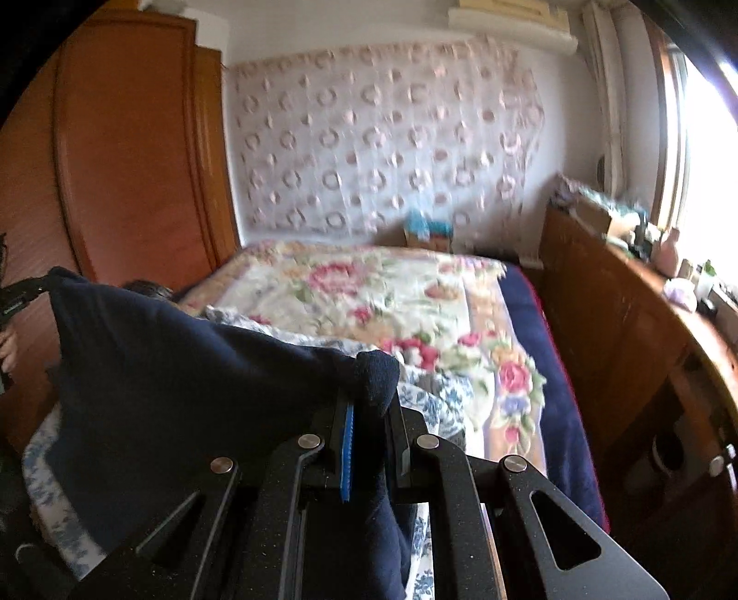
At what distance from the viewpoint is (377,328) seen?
0.953 meters

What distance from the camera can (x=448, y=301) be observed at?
1.081m

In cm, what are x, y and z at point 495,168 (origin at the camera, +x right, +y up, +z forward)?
(87.4, 101.3, 163.9)

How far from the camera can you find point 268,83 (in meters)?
1.477

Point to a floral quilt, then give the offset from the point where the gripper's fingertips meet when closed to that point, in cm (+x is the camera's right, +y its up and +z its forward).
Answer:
[369,296], offset (0.7, 11.4, 98.3)

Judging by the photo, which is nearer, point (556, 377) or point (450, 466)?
point (450, 466)

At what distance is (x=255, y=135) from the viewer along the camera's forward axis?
1737 mm

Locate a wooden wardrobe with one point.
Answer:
(134, 153)

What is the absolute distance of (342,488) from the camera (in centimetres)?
6.4

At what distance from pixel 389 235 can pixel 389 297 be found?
3.655ft

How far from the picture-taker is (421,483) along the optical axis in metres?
0.066

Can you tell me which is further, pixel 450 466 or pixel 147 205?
pixel 147 205

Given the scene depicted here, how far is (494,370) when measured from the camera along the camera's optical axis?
0.773m

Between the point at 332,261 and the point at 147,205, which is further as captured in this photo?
the point at 332,261

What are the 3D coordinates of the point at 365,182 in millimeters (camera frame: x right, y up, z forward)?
(-18, 947, 1883)

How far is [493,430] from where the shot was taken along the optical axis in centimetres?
59.8

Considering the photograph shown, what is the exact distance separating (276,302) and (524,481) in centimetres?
108.9

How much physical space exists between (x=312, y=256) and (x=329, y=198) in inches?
32.05

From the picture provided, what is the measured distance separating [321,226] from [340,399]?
217.5cm
